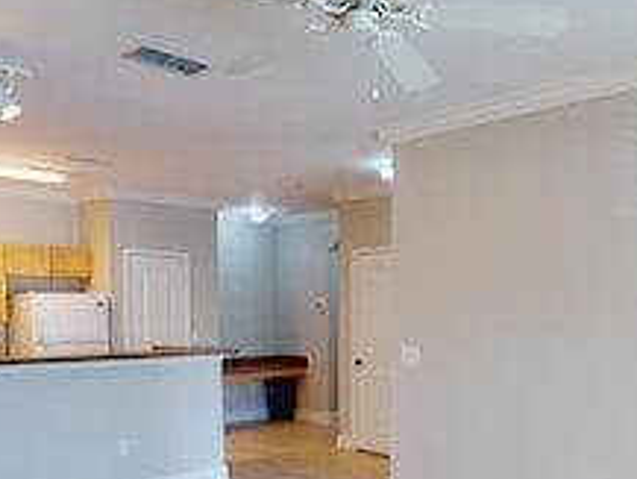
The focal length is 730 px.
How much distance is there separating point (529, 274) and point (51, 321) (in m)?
4.77

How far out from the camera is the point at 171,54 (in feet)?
11.7

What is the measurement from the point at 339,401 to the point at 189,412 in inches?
97.8

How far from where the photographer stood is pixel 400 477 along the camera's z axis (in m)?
4.63

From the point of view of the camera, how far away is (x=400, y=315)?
4.76 meters

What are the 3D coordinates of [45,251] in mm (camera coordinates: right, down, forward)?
(-2545, 176, 7390)

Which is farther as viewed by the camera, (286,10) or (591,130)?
(591,130)

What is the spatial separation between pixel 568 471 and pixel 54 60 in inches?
129

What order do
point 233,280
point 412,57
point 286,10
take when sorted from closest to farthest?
point 412,57
point 286,10
point 233,280

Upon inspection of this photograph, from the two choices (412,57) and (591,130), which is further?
(591,130)

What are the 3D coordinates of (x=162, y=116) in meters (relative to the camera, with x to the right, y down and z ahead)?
(-0.88, -0.69, 4.62)

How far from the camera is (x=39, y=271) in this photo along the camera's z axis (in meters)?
7.34

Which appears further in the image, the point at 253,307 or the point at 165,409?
the point at 253,307

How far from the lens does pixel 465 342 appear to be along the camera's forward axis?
4324 millimetres

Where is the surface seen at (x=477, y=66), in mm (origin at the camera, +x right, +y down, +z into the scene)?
(790, -812, 3639)

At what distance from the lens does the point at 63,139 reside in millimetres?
5352

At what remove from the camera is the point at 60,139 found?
17.6ft

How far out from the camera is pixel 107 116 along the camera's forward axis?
469cm

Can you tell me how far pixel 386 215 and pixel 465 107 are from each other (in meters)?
2.79

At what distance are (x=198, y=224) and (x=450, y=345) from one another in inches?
166

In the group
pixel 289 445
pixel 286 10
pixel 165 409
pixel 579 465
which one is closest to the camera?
pixel 286 10

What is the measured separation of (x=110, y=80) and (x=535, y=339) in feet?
8.54

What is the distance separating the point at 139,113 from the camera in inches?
181
